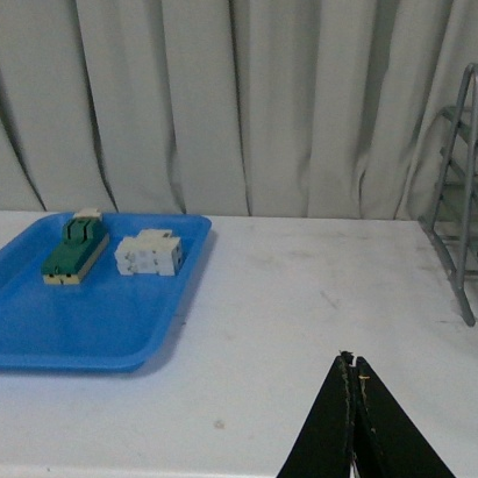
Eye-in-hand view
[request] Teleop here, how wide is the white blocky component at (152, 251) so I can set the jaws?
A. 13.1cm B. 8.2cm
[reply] B
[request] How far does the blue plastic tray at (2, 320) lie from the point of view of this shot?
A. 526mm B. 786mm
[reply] A
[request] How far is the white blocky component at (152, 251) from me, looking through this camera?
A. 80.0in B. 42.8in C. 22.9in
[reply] C
